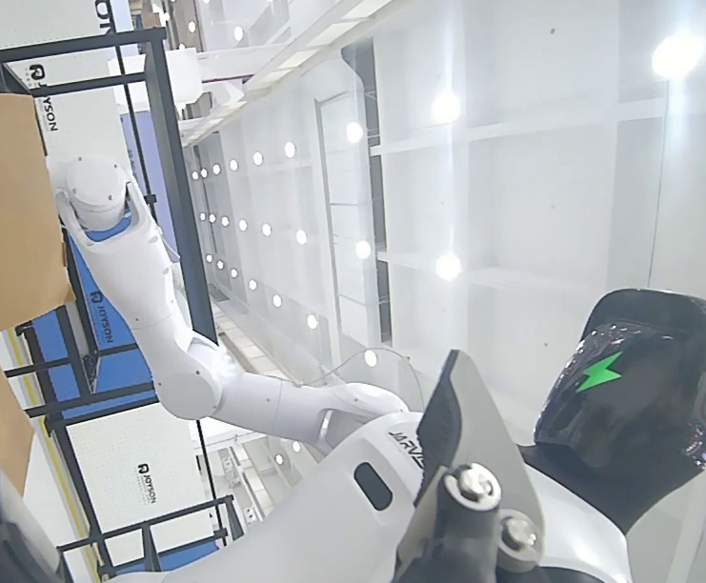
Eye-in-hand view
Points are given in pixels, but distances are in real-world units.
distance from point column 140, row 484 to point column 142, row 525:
209.5 centimetres.
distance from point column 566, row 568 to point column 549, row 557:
1.6 centimetres.
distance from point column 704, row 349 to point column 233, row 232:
719.9 centimetres.
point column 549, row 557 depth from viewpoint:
40.0 centimetres.
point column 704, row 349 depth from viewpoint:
51.6 centimetres.
